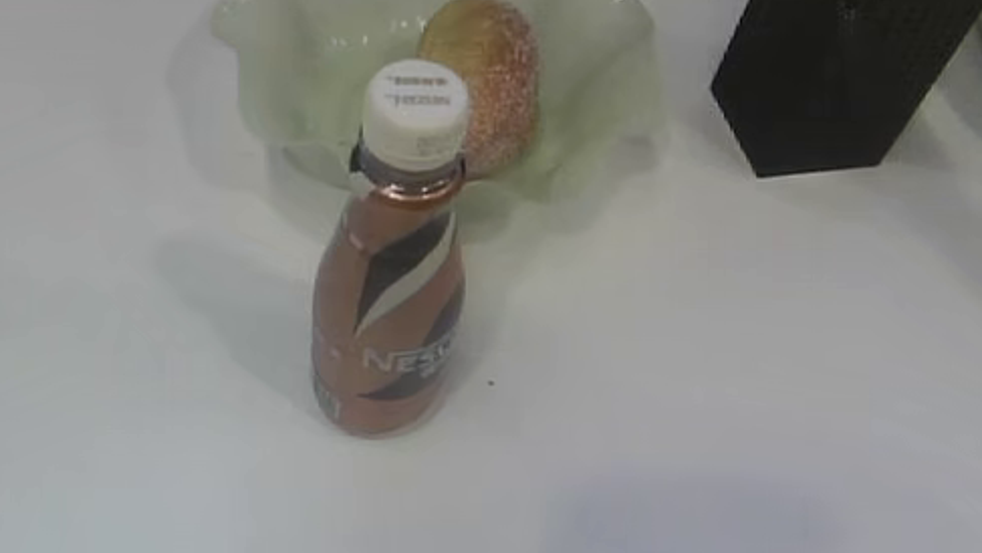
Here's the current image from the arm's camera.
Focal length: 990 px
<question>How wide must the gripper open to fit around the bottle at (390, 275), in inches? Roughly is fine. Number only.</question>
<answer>2</answer>
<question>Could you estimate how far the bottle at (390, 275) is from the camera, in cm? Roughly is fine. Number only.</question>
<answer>34</answer>
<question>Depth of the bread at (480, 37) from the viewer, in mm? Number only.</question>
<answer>471</answer>
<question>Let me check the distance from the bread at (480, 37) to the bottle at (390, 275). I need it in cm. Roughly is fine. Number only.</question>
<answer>19</answer>
